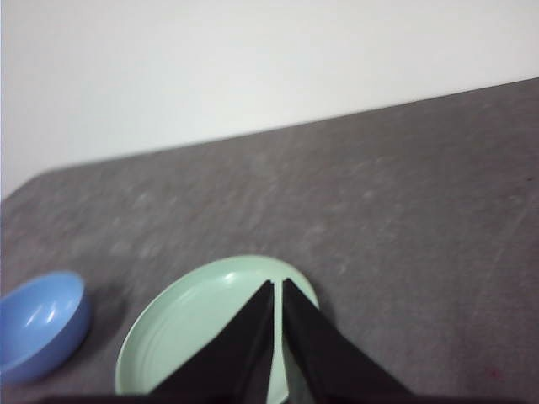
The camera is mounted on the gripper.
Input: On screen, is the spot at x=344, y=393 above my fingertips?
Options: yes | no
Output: no
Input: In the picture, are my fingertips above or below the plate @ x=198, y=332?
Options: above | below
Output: above
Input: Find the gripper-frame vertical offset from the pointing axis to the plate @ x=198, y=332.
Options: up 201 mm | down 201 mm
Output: down 201 mm
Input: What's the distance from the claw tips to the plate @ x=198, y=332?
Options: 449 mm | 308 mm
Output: 308 mm
